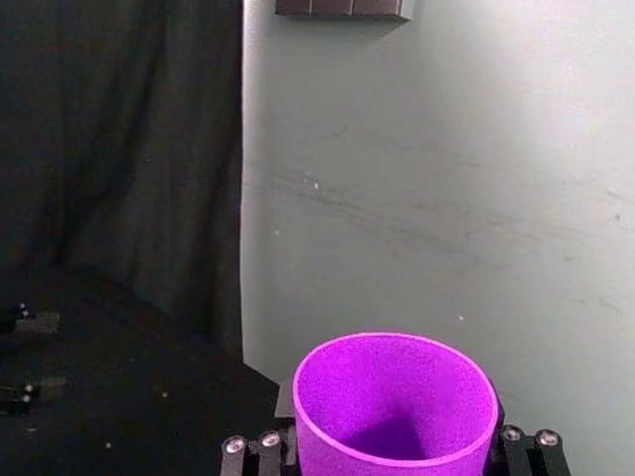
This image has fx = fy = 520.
> Estimate the distance between the camera and the dark curtain at (74, 87). Give it in centimeters. Digits only.
84.9
> What distance separates point (234, 83) from the dark curtain at (74, 87) in centimeters? Digits only.
26.1
> point (5, 58) further from lens than point (311, 57)
Nope.
> What's the camera depth reading for point (369, 295) in centimeters? Digits only.
90.9
> how far away is point (507, 61) from the camera in this shot
Give it in centimeters. Digits only.
69.3
> Give the depth of point (500, 394) relative to the camera. Give it in centimeters. Digits only.
77.6
> I want to know how far point (328, 187) is from the camera. Give it in centimeters. Digits only.
93.2
